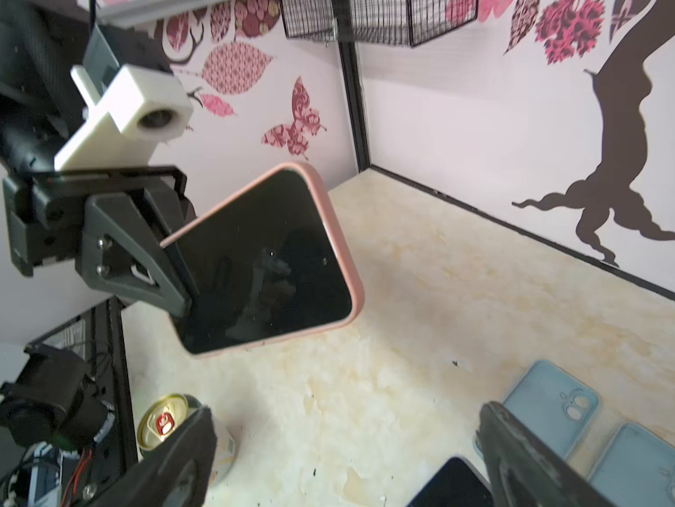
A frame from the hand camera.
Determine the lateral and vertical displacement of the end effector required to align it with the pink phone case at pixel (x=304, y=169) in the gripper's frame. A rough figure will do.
Left 2 centimeters, up 6 centimeters.

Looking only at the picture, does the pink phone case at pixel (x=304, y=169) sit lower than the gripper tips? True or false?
False.

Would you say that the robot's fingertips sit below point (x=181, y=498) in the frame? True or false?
False.

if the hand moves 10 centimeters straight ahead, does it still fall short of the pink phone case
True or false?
False.

